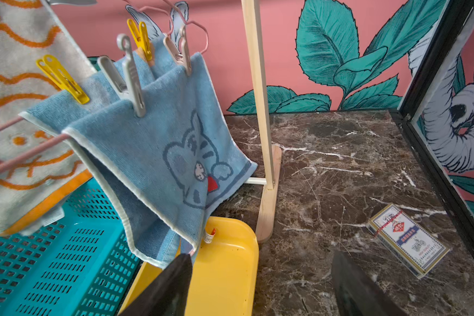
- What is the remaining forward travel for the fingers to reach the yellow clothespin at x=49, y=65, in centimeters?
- Something like 16 centimeters.
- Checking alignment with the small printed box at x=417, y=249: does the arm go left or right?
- Easy: right.
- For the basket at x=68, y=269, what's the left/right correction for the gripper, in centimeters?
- For the basket at x=68, y=269: 34 centimeters left.
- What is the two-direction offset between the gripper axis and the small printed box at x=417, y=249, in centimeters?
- Shift 23 centimeters right and 14 centimeters down.
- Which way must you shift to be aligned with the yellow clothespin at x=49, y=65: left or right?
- My answer: left.
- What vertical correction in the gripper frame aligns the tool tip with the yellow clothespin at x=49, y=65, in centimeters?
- Move the gripper 8 centimeters up.
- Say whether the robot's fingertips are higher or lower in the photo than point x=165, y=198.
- In the photo, the robot's fingertips appear lower than point x=165, y=198.
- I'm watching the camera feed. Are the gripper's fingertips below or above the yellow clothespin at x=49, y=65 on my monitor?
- The gripper's fingertips appear below the yellow clothespin at x=49, y=65 in the 2D image.
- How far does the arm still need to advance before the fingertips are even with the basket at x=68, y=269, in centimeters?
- About 14 centimeters.
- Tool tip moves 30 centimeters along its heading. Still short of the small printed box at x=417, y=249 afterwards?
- no
